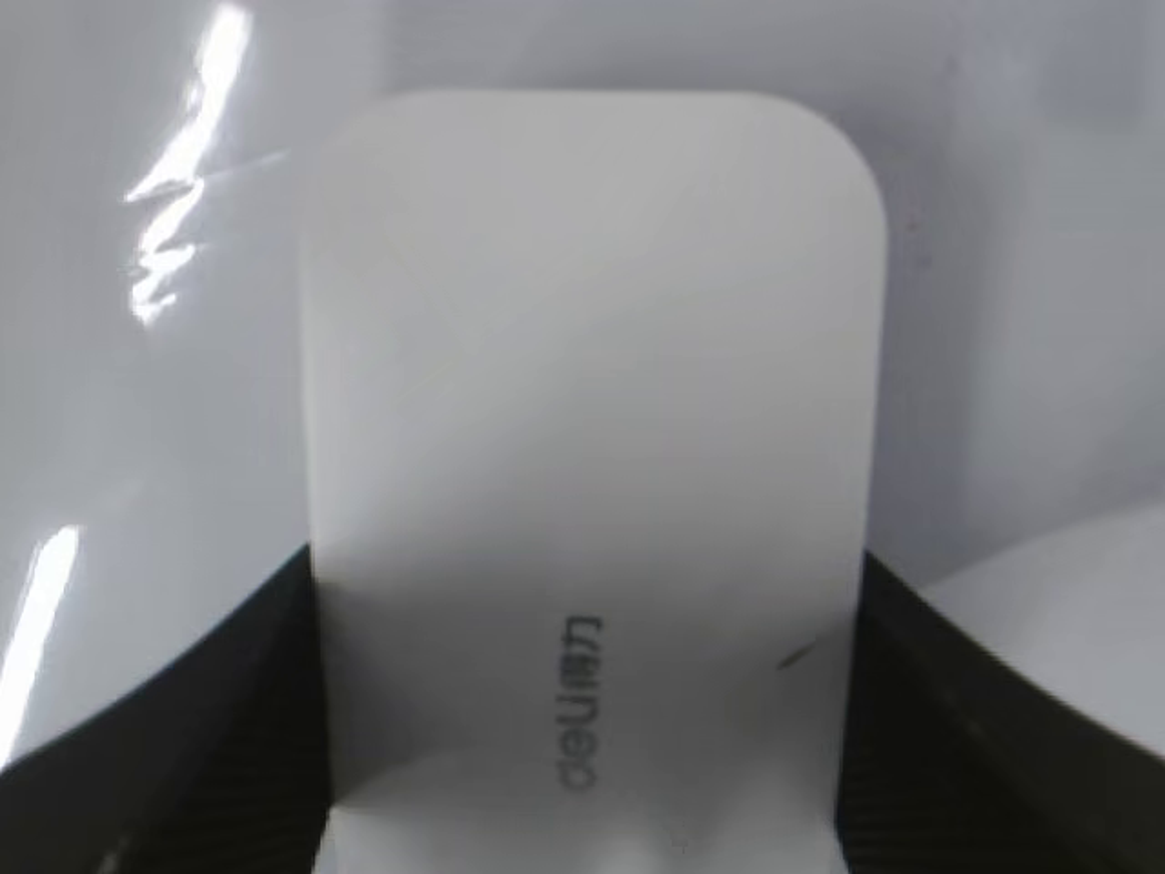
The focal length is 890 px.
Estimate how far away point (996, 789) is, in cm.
7.2
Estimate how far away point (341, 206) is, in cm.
9.1
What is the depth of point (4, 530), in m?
0.157
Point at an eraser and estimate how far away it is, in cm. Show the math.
Pixel: (583, 421)
Edge pixels: (310, 482), (869, 482)
Span in the image = 869 - 310 = 559 px
True span ~ 6.0 cm
Depth = focal length * true span / span in the image = 890 * 6.0 / 559 = 9.6 cm
